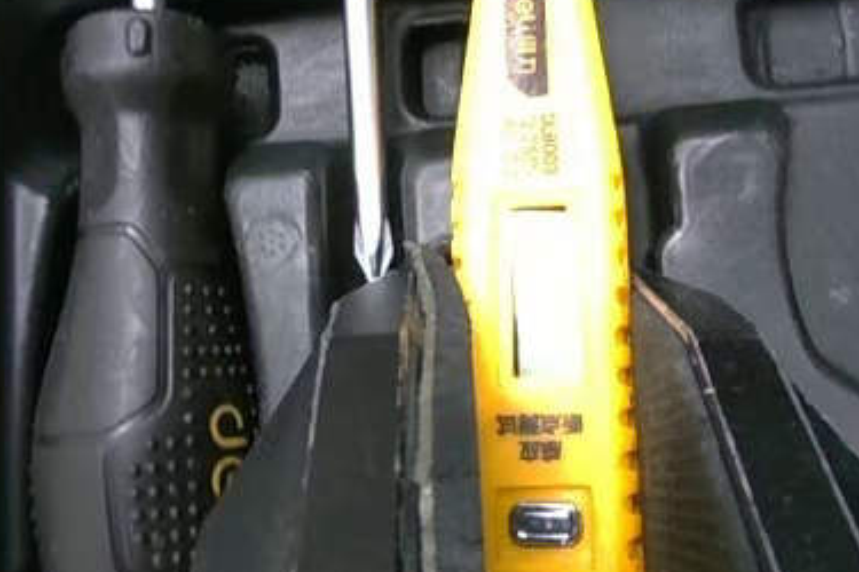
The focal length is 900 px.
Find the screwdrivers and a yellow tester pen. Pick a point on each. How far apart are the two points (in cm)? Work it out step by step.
Screwdrivers: at (134, 376), depth ~ 9.6 cm
Yellow tester pen: at (544, 284), depth ~ 9.1 cm
Difference in the image plane ~ 4.5 cm
Depth difference = 9.6 - 9.1 = 0.5 cm
Total distance = sqrt(difference in the image plane**2 + depth difference**2) = sqrt(4.5**2 + 0.5**2) = 4.5 cm
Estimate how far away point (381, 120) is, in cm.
10.8
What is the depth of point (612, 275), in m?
0.09
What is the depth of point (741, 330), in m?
0.08
